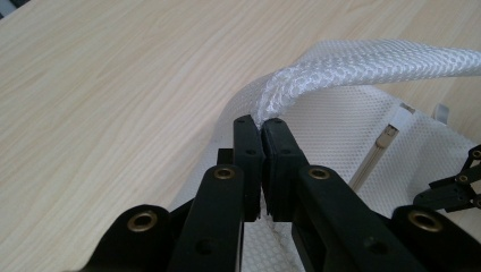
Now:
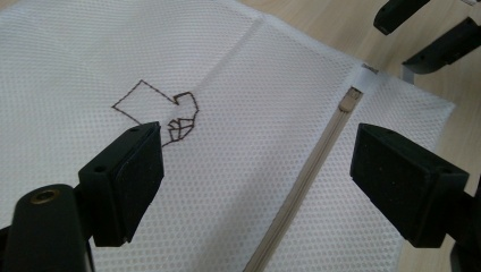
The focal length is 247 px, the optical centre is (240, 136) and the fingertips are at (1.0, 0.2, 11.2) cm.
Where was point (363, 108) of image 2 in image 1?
[397, 144]
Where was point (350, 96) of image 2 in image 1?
[387, 133]
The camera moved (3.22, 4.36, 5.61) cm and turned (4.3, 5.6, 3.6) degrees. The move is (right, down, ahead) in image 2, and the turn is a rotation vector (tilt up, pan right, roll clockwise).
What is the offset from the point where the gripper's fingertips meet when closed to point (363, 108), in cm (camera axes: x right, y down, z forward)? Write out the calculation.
Match in image 1: (397, 144)
Lens distortion: small
With the camera's turn undone = (397, 144) rotated by (-4.3, -5.6, -3.6) degrees = (366, 153)
Parallax in y = 153 − 108 = 45 px
Pixels from centre = 153 − 136 = 17 px
Depth = (focal length × move down − pixels from centre × move ahead) ÷ parallax = (247 × 4.36 − 17 × 5.61) ÷ 45 = (1076.92 − 95.37) ÷ 45 = 981.55 ÷ 45 = 21.8 cm
Right of the camera = (x − centre x) × depth ÷ focal length = (363 − 240) × 21.8 ÷ 247 = 10.9 cm
Down from the camera = (y − centre y) × depth ÷ focal length = (108 − 136) × 21.8 ÷ 247 = -2.5 cm
From the fingertips = (right, down, depth) − fingertips = (10.9, -2.5, 21.8) − (1.0, 0.2, 11.2) = (9.9, -2.7, 10.6) cm
Would the fingertips close on that exact spot? no
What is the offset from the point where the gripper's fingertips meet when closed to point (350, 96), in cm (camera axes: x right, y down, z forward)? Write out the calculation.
Match in image 1: (387, 133)
Lens distortion: small
With the camera's turn undone = (387, 133) rotated by (-4.3, -5.6, -3.6) degrees = (356, 143)
Parallax in y = 143 − 96 = 47 px
Pixels from centre = 143 − 136 = 7 px
Depth = (focal length × move down − pixels from centre × move ahead) ÷ parallax = (247 × 4.36 − 7 × 5.61) ÷ 47 = (1076.92 − 39.27) ÷ 47 = 1037.65 ÷ 47 = 22.1 cm
Right of the camera = (x − centre x) × depth ÷ focal length = (350 − 240) × 22.1 ÷ 247 = 9.8 cm
Down from the camera = (y − centre y) × depth ÷ focal length = (96 − 136) × 22.1 ÷ 247 = -3.6 cm
From the fingertips = (right, down, depth) − fingertips = (9.8, -3.6, 22.1) − (1.0, 0.2, 11.2) = (8.8, -3.8, 10.9) cm
Would the fingertips close on that exact spot? no
